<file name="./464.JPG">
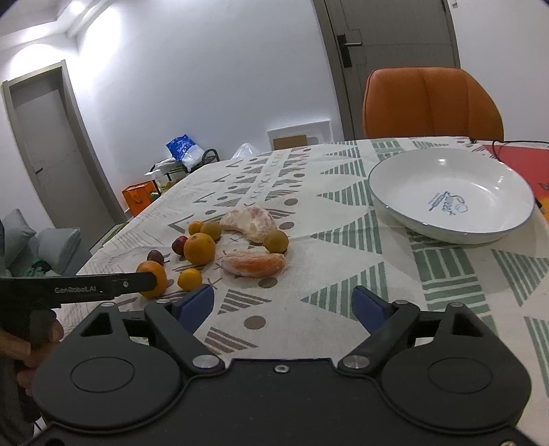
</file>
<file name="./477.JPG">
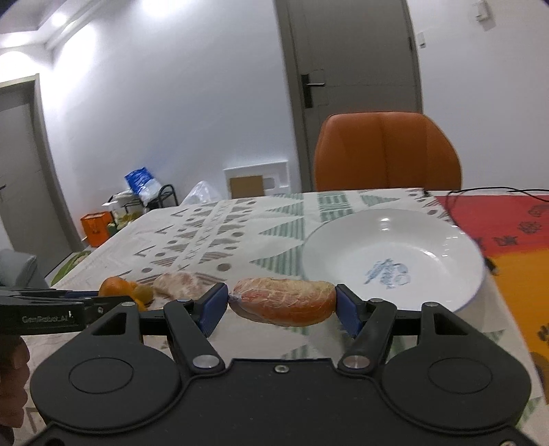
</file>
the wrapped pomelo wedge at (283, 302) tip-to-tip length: 2.1 inches.
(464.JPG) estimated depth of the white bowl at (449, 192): 10.9 inches.
